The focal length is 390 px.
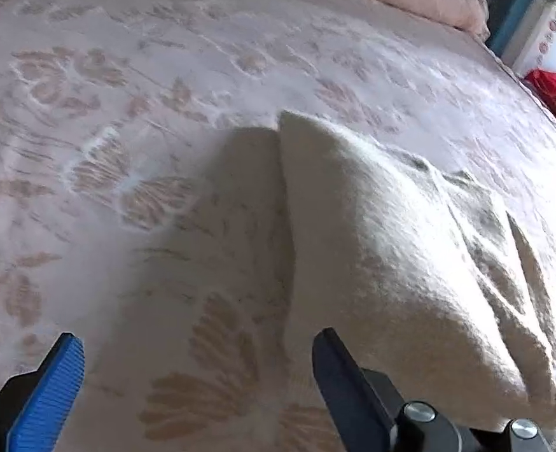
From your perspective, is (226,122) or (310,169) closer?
(310,169)

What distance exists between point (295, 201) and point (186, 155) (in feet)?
0.358

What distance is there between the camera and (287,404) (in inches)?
9.20

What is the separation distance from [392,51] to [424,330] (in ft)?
2.373

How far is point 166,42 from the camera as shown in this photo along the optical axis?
468 mm

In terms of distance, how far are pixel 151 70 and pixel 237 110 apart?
115mm

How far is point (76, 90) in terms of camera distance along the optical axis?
34.8 cm

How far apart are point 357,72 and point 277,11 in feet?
0.741

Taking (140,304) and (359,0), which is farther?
(359,0)

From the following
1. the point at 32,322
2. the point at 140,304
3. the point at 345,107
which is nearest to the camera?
the point at 32,322

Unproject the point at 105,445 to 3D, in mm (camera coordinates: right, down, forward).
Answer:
(-89, 123, 176)

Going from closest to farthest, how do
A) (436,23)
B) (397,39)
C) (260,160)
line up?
(260,160)
(397,39)
(436,23)

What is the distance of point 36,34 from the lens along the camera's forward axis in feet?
1.303

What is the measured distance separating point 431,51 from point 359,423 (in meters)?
1.061

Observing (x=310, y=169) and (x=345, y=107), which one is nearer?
(x=310, y=169)

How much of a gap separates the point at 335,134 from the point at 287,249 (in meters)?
0.112

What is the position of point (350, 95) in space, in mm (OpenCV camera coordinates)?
(110, -185, 537)

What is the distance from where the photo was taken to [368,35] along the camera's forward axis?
787mm

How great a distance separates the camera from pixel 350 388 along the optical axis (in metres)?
0.092

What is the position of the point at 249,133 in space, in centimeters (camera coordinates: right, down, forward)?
(-2.7, -9.4, 39.3)

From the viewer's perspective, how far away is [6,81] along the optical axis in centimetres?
32.2

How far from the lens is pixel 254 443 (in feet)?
0.697

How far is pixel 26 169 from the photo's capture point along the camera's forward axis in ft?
0.871
